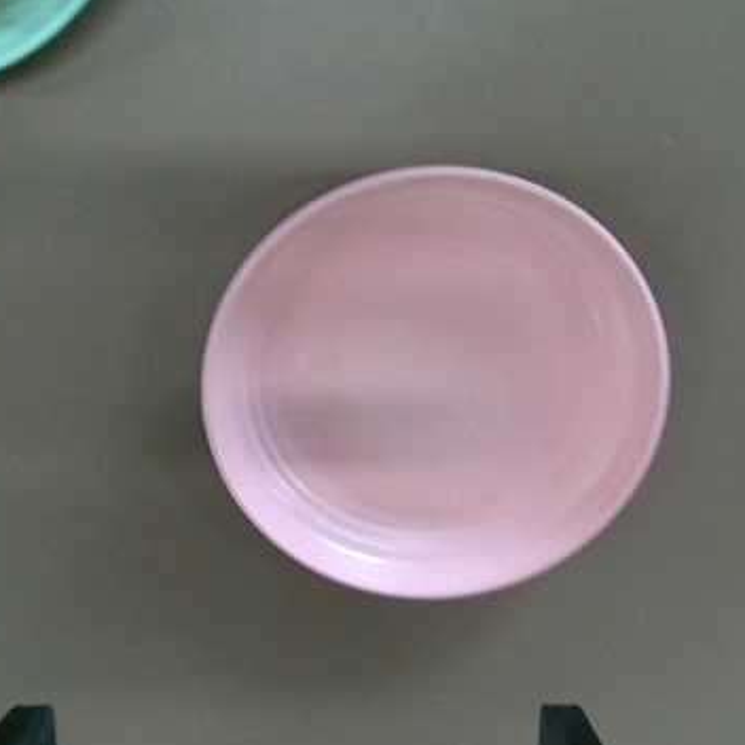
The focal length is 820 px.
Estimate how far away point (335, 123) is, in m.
0.327
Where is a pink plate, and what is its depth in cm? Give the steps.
Pixel: (437, 360)
Opposite edges: (204, 383), (667, 383)
Size in the image = 667 - 204 = 463 px
True size ≈ 19.5 cm
Depth = focal length × true size / size in the image = 820 × 19.5 / 463 = 34.5 cm
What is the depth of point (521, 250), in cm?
33.8
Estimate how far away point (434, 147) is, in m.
0.331
